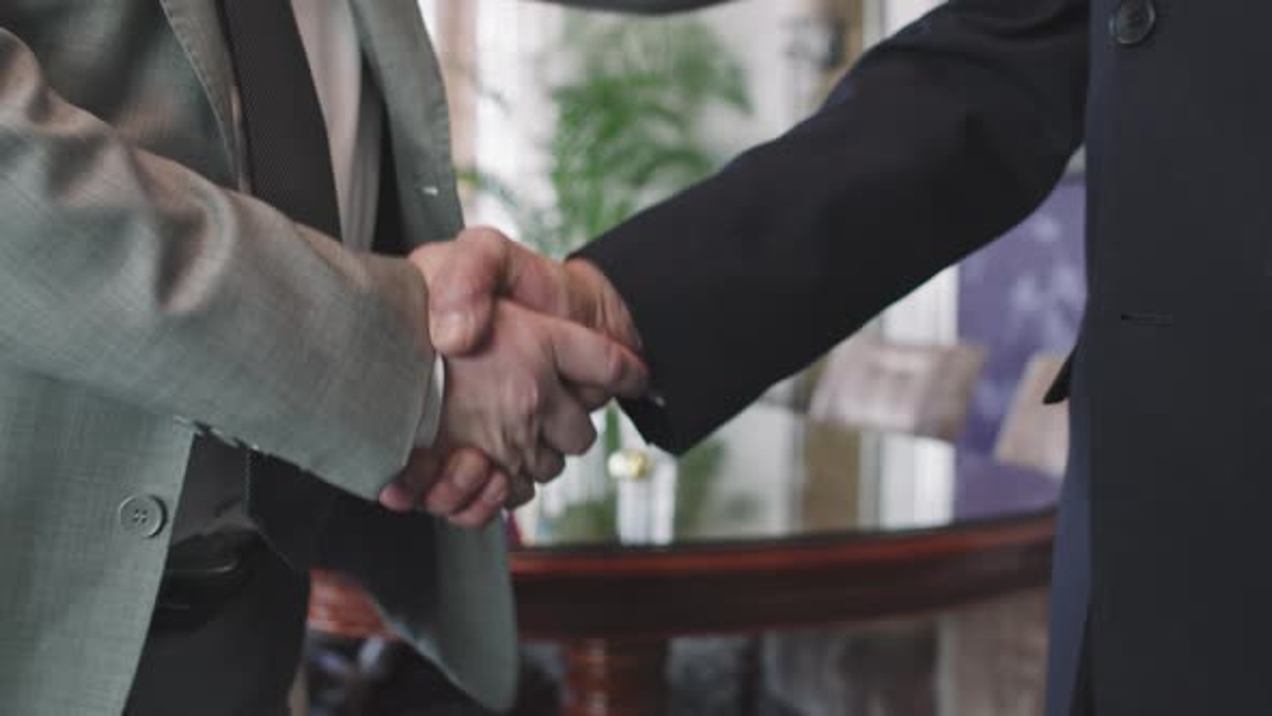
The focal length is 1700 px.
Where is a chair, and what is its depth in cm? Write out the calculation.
Position in the image: (897, 387)
Edges: (813, 389), (975, 384)
Apparent span = √((975 - 813)² + (389 - 384)²) = 162 px
Physical span ≈ 38.0 cm
Distance = focal length × physical span / apparent span = 1700 × 38.0 / 162 = 398.8 cm
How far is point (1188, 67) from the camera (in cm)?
143.9
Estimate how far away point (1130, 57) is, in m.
1.47
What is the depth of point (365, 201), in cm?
181.0
